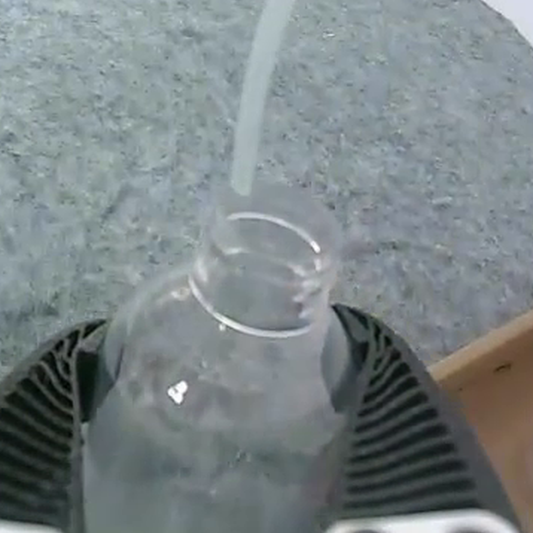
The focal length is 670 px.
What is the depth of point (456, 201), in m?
0.335
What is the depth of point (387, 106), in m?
0.368
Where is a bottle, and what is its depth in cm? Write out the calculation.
Position in the image: (225, 398)
Edges: (100, 367), (355, 367)
Apparent span = 355 − 100 = 255 px
True span ≈ 4.4 cm
Depth = focal length × true span / apparent span = 670 × 4.4 / 255 = 11.6 cm
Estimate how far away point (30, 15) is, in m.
0.325
